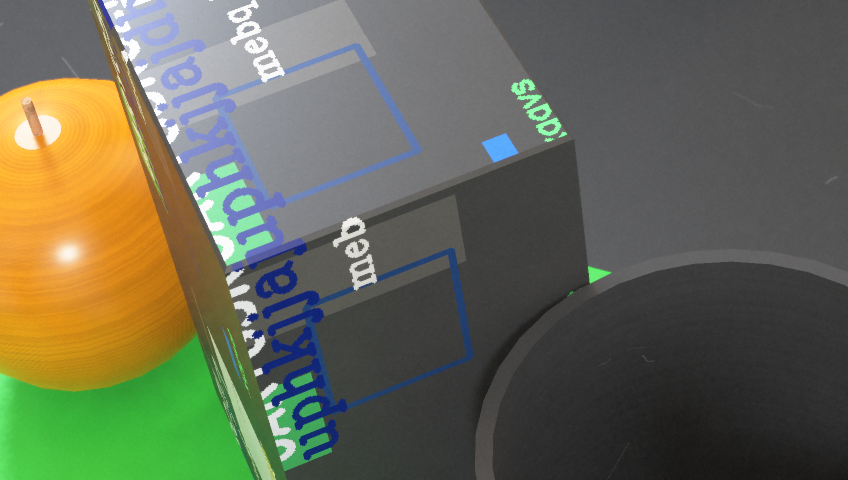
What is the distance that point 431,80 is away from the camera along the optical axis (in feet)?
1.21

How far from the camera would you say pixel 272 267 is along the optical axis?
1.146 ft

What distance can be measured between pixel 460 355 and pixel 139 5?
0.287 feet

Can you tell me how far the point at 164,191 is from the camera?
417 millimetres

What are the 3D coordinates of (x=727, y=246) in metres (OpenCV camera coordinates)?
(0.214, 0.005, 1.501)

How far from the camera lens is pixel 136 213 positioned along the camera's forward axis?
481mm

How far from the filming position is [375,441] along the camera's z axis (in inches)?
15.41

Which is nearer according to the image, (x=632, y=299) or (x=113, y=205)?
(x=632, y=299)

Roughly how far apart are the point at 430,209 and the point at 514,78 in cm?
3.0

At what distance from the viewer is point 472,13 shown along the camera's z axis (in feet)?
1.24

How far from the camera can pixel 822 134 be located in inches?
61.47

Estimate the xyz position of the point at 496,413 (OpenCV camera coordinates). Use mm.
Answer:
(12, 30, 365)

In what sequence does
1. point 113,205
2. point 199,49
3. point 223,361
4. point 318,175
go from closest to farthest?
point 318,175 → point 199,49 → point 223,361 → point 113,205

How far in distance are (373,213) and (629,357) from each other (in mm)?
71

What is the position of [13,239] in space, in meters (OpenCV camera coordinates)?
(-0.092, 0.000, 0.477)

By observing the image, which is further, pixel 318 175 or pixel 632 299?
pixel 632 299

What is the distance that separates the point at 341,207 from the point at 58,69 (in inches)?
55.07

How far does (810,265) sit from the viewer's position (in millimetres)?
378

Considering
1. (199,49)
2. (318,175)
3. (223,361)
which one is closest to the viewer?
(318,175)

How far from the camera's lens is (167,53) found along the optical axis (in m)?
0.38

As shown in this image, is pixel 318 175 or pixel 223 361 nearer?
pixel 318 175

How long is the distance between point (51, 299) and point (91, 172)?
0.098 feet

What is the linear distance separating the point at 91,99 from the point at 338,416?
0.14 m
